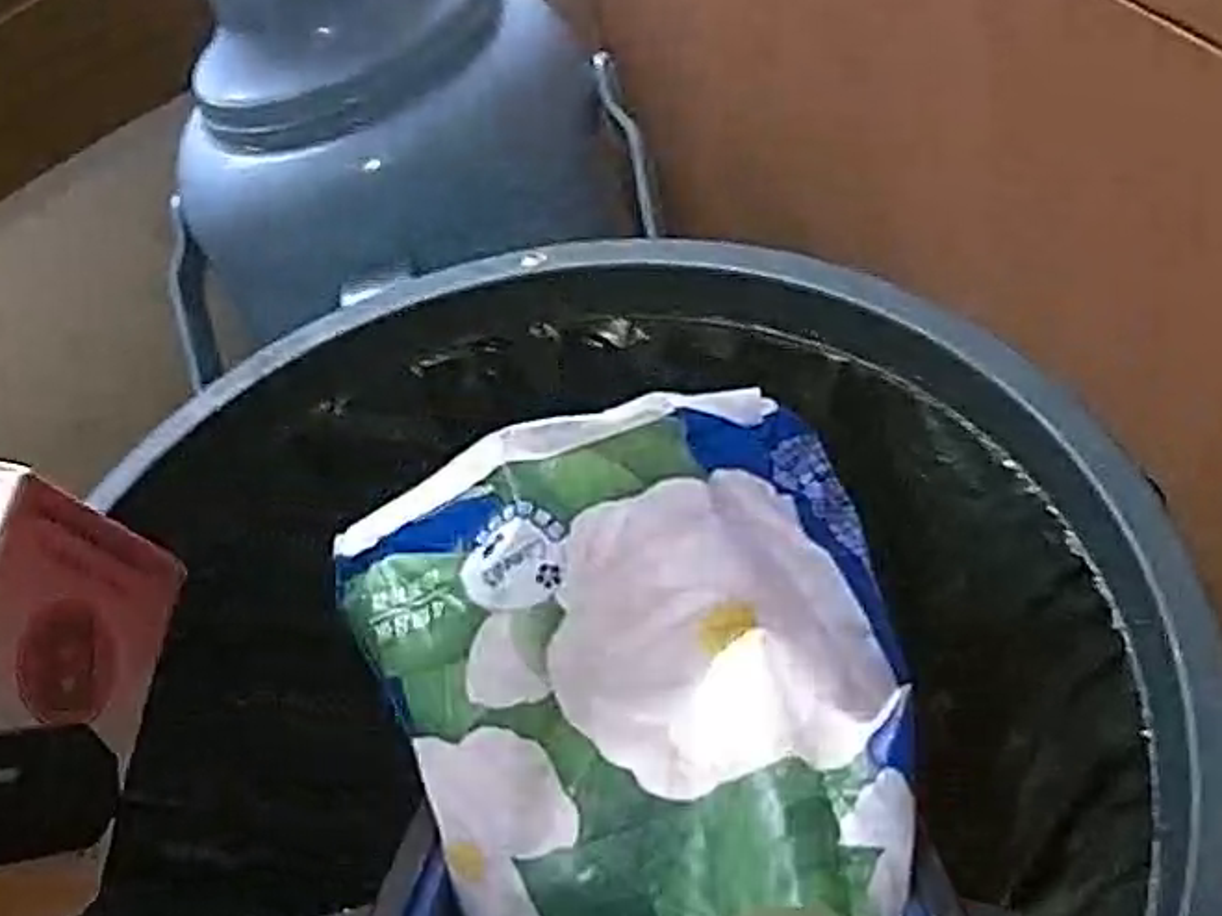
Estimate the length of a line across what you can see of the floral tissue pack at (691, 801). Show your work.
True size ≈ 4.5 cm
Edges: (451, 877), (909, 733)
Size in pixels = √((909 − 451)² + (877 − 733)²) = 480 px
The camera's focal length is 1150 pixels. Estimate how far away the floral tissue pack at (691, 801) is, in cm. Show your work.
Distance = focal length × true size / size in pixels = 1150 × 4.5 / 480 = 10.8 cm
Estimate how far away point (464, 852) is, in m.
0.104
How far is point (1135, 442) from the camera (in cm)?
27.1
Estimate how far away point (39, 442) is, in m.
0.537
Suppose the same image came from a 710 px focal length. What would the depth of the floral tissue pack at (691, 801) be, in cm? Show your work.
Distance = focal length × true size / size in pixels = 710 × 4.5 / 480 = 6.7 cm
